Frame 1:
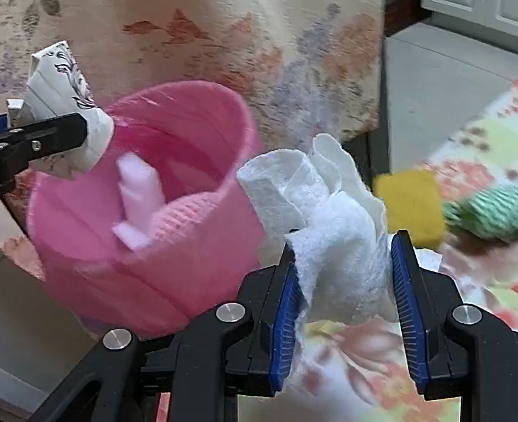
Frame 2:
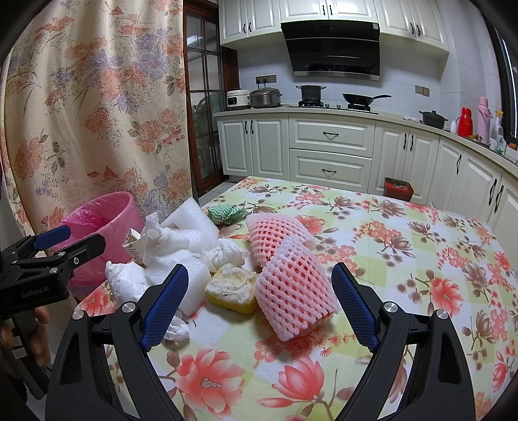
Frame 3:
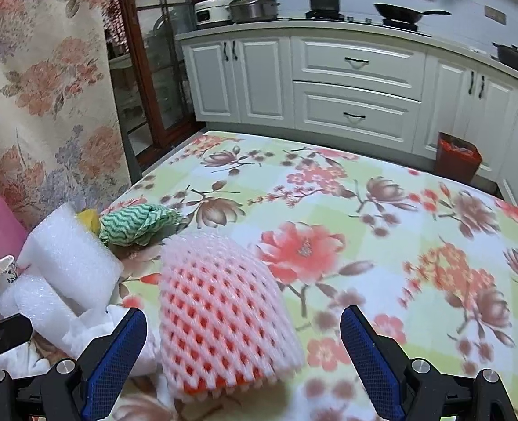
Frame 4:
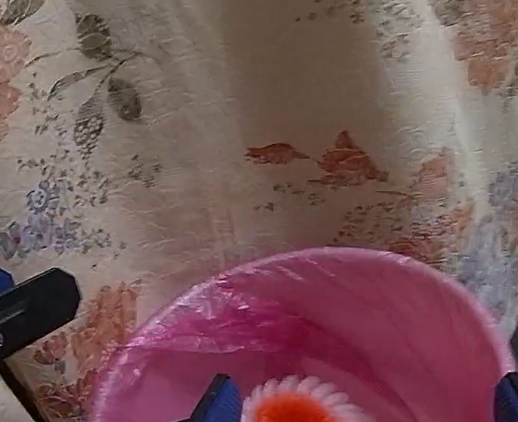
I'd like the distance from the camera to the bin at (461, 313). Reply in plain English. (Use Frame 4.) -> Roughly 24.1 centimeters.
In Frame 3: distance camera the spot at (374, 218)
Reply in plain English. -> It's roughly 25.6 centimeters from the lens.
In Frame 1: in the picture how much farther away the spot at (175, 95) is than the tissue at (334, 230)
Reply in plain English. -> Around 28.6 centimeters deeper.
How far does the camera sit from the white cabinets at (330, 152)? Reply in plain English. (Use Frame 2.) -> Its depth is about 154.8 centimeters.
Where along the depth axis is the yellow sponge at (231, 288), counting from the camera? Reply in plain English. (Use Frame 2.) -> The yellow sponge at (231, 288) sits about 22.3 centimeters away.
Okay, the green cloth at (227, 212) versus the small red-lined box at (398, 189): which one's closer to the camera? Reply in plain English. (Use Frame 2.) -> The nearer one is the green cloth.
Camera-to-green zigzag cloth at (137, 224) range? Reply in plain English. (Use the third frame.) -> 24.0 centimeters, roughly.
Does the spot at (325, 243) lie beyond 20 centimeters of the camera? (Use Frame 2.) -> yes
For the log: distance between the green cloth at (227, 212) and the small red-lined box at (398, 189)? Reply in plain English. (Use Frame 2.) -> Close to 138.7 centimeters.
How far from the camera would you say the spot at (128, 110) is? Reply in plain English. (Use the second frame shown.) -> The depth is 44.3 centimeters.
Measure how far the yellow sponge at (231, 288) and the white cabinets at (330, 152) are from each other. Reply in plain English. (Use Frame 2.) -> They're about 158.3 centimeters apart.
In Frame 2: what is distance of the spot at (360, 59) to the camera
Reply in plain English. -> 126.1 centimeters, roughly.
